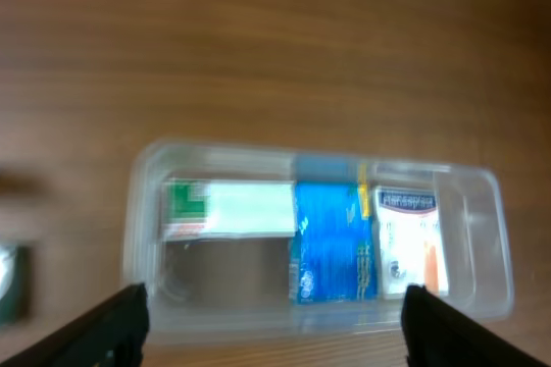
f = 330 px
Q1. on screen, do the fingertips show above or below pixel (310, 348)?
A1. above

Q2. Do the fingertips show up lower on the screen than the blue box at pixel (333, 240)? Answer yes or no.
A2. yes

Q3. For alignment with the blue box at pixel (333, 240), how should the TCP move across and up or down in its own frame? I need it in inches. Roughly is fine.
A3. 2 inches to the right, then 4 inches down

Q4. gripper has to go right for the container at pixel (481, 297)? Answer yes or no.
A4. yes

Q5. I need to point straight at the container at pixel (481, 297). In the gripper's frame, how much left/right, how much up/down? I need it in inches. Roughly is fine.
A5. 10 inches to the right, then 9 inches down

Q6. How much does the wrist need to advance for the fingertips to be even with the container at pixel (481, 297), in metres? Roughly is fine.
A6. 0.23 metres

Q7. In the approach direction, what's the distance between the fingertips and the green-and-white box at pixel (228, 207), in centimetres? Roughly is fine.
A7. 18 centimetres

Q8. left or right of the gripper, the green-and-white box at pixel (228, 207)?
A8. left

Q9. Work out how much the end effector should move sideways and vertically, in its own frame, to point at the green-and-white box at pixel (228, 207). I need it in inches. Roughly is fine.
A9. 2 inches to the left, then 3 inches down

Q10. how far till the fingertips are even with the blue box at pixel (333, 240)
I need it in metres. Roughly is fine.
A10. 0.19 metres

